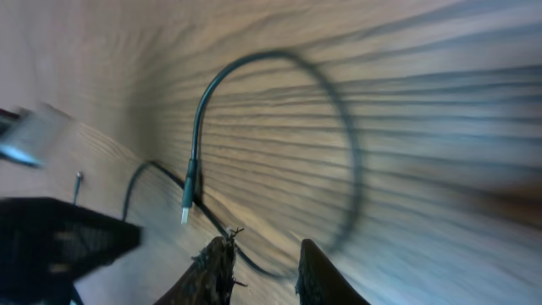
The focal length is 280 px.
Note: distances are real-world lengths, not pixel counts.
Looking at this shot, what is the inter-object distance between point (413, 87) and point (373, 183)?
43 mm

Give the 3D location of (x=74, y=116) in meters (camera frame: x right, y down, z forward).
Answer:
(-0.320, -0.057, 0.448)

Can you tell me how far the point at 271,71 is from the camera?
0.154 meters

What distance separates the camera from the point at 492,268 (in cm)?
9.7

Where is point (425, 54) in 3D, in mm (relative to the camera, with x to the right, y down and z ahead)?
(59, -36, 102)

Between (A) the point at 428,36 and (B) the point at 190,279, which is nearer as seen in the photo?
(B) the point at 190,279

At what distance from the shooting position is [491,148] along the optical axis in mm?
93

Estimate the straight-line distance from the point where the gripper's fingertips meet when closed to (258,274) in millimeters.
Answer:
100

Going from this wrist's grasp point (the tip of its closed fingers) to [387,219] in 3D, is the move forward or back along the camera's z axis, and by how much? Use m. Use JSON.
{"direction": "forward", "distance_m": 0.025}

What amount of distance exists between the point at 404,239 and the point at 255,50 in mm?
125

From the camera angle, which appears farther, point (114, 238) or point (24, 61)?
point (24, 61)

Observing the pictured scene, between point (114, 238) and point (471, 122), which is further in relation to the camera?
point (114, 238)

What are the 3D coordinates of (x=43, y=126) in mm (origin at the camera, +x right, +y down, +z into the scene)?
(-158, -17, 191)

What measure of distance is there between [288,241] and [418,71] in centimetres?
11.0

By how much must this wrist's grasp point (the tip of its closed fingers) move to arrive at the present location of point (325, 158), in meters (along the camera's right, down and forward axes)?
(0.029, -0.031, 0.043)

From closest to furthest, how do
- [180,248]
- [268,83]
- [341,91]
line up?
[341,91] < [268,83] < [180,248]

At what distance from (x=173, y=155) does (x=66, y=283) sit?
4.60 inches

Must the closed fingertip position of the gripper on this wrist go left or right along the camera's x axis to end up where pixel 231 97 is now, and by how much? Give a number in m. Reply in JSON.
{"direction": "left", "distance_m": 0.024}

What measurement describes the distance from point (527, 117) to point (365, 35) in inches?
2.51

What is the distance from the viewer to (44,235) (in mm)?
183

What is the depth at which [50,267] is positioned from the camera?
7.23 inches

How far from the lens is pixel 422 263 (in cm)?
11.2

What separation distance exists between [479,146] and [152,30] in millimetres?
249

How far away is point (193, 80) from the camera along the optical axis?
0.206 m

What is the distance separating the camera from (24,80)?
641 millimetres

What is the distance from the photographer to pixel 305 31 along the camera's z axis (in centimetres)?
13.6

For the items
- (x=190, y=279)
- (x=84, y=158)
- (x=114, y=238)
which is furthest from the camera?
(x=84, y=158)
